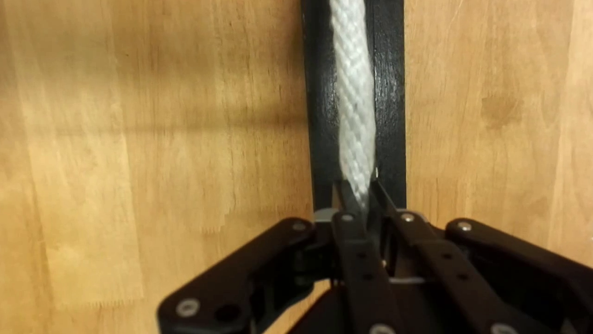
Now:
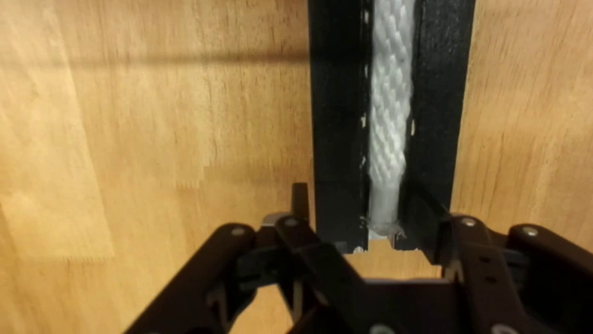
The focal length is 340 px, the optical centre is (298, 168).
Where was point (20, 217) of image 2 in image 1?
[63, 268]
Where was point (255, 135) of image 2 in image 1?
[265, 188]
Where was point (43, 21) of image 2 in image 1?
[110, 112]
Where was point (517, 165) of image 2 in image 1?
[449, 200]
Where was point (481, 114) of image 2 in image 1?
[420, 165]
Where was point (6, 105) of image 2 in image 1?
[69, 174]
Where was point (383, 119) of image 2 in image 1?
[360, 169]
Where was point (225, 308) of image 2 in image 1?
on the gripper
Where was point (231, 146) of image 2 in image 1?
[247, 197]
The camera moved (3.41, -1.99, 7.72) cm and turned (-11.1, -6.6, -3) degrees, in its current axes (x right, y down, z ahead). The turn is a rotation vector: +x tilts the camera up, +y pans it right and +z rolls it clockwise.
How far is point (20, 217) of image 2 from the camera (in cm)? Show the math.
Match in image 1: (63, 268)
Lens distortion: small
Without the rotation = (63, 268) rotated by (11.1, 6.6, 3) degrees = (120, 185)
Disparity in x = 120 - 20 = 100 px
Pixels from centre = 120 - 298 = -178 px
Depth = (focal length × move right - pixels from centre × move ahead) / disparity = (340 × 3.41 - (-178) × 7.72) / 100 = (1159.4 - (-1374.16)) / 100 = 2533.56 / 100 = 25.3 cm
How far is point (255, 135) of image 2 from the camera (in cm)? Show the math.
Match in image 1: (265, 188)
Lens distortion: small
Without the rotation = (265, 188) rotated by (11.1, 6.6, 3) degrees = (305, 121)
Disparity in x = 305 - 255 = 50 px
Pixels from centre = 305 - 298 = 7 px
Depth = (focal length × move right - pixels from centre × move ahead) / disparity = (340 × 3.41 - 7 × 7.72) / 50 = (1159.4 - 54.04) / 50 = 1105.36 / 50 = 22.1 cm
